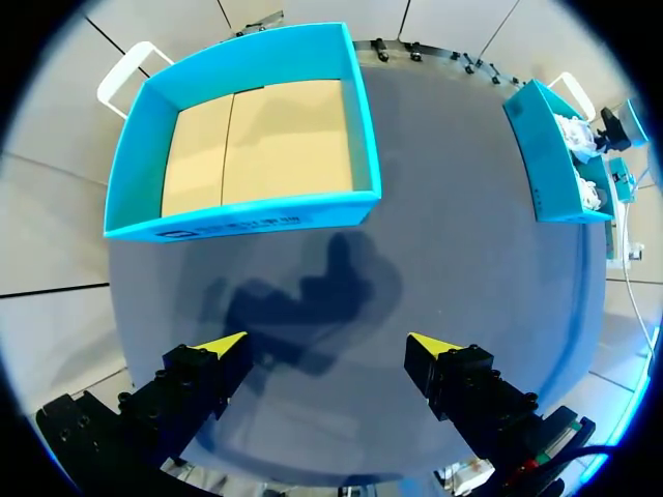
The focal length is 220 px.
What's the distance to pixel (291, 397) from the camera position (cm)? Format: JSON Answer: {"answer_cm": 31.9}
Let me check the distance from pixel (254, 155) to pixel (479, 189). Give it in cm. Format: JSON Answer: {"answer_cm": 39.7}
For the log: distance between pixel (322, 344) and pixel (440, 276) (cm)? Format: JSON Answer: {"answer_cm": 21.5}
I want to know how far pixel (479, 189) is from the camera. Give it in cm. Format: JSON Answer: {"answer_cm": 31.7}
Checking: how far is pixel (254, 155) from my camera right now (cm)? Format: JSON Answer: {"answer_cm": 32.1}
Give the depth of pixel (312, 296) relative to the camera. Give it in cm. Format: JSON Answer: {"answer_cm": 32.1}
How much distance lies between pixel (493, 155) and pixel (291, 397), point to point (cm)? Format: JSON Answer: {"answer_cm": 59.9}
